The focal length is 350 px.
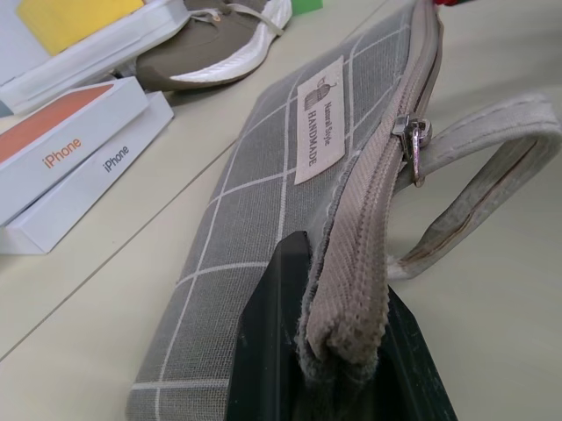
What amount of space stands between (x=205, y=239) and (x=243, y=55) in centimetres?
26.1

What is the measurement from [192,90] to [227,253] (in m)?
0.30

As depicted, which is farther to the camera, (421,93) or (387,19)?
(387,19)

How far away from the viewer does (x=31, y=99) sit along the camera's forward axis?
0.34m

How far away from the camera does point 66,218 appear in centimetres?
23.3

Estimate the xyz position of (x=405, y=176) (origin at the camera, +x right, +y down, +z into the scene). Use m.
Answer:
(0.029, -0.008, 0.080)

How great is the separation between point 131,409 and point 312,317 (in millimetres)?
75

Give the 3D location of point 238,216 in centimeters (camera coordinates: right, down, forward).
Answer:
(-1.6, 0.2, 13.7)

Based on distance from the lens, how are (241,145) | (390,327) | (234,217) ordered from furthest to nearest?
(241,145)
(234,217)
(390,327)

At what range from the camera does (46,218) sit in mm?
221

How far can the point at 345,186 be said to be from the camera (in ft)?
0.24

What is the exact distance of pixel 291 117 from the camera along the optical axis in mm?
154

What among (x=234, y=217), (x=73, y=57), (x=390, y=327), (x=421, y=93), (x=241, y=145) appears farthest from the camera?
(x=73, y=57)

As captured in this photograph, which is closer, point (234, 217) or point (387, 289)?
point (387, 289)

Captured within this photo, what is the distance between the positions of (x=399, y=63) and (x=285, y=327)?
9.9 centimetres

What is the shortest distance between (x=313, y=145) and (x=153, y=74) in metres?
0.26

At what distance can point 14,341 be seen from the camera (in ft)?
0.55

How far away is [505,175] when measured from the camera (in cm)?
8.1

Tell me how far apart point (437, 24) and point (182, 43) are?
10.43 inches

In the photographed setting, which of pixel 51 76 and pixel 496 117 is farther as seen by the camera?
pixel 51 76

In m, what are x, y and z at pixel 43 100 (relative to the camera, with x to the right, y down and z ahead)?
(-0.232, -0.110, 0.337)

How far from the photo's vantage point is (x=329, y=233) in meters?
0.07

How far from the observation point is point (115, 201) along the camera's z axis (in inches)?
9.73
